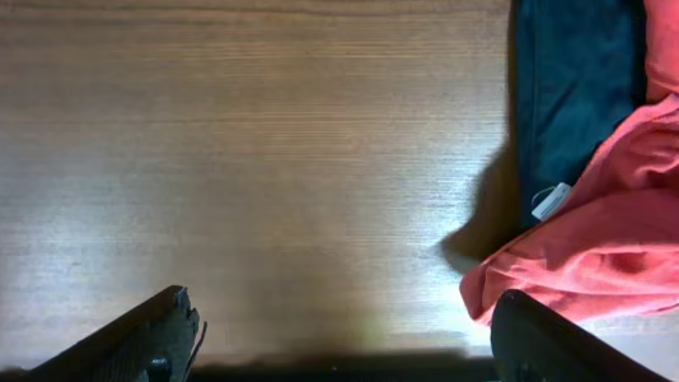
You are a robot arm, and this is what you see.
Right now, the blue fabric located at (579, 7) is 25.7 cm from the gripper tips.
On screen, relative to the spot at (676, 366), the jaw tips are higher.
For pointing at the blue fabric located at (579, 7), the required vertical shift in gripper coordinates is up.
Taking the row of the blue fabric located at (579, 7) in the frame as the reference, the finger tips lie below it.
